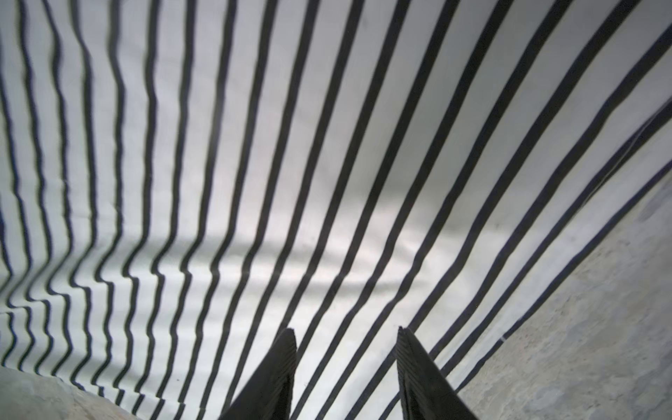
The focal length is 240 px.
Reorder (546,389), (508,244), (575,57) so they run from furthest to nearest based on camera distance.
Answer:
1. (546,389)
2. (508,244)
3. (575,57)

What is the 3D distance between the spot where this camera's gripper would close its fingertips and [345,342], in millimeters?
79

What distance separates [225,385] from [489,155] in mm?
248

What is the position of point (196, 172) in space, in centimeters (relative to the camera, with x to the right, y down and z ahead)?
(-8.6, -1.9, 13.7)

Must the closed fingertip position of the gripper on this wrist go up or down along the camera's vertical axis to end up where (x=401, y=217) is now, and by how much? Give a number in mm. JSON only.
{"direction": "up", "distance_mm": 45}

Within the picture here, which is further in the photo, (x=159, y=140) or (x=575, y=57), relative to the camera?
(x=159, y=140)

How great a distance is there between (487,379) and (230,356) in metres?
0.186

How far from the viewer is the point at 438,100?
0.110 m

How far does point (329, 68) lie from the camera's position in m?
0.111

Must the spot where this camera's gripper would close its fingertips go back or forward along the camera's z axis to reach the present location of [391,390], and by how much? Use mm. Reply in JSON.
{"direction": "back", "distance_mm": 31}

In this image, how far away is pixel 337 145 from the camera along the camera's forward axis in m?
0.122

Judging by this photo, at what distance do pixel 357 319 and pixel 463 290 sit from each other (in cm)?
6.8

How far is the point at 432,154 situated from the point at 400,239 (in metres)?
0.046

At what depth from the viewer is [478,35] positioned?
0.327ft

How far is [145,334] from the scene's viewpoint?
0.189 meters

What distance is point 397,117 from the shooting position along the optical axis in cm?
11.4

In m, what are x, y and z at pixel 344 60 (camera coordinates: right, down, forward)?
(0.000, -0.063, 0.109)

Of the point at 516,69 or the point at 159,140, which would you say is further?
the point at 159,140

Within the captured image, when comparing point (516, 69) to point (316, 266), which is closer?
point (516, 69)

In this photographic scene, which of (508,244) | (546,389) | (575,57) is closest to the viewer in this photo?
(575,57)

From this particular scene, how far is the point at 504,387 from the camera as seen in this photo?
0.158 metres

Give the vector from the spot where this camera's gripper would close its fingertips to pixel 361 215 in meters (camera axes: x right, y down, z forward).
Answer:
(0.010, -0.046, 0.038)

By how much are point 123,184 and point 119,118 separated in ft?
0.123

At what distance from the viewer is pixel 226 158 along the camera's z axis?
0.433 ft

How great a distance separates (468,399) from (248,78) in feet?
0.769

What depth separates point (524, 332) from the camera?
142 millimetres

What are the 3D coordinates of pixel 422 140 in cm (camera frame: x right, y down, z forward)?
(3.8, -3.0, 11.6)
